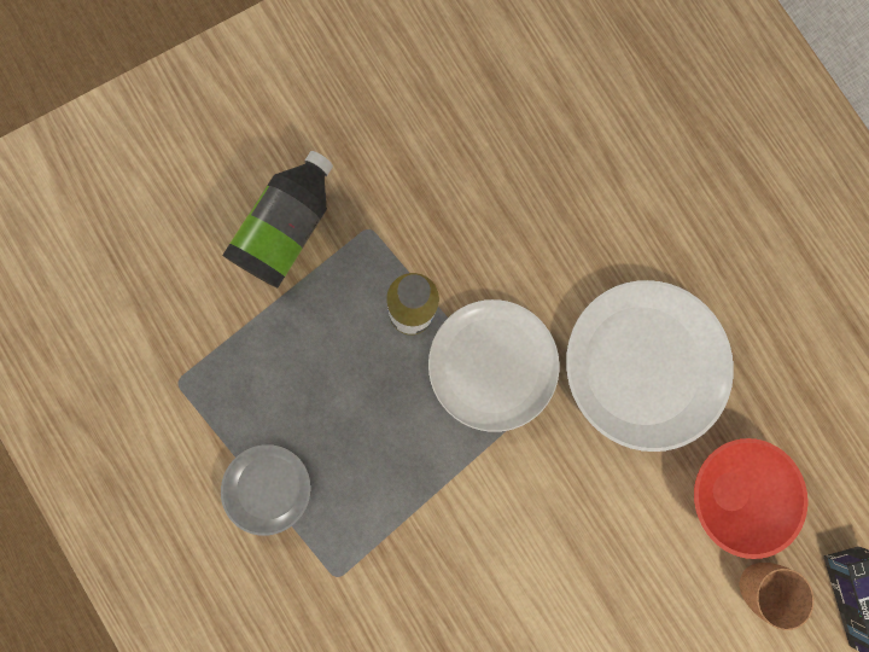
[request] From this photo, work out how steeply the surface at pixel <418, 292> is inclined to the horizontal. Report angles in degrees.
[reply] 0
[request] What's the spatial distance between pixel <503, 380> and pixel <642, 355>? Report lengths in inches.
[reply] 7
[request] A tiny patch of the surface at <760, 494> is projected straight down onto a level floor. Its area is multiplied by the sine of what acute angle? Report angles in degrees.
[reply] 52
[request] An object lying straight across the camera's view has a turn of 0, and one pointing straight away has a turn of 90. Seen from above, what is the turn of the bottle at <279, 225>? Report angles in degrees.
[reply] 60
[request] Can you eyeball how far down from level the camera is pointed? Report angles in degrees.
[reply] 83
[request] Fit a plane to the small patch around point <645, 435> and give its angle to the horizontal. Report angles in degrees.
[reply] 37
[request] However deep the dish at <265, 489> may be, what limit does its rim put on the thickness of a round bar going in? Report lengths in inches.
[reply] 4
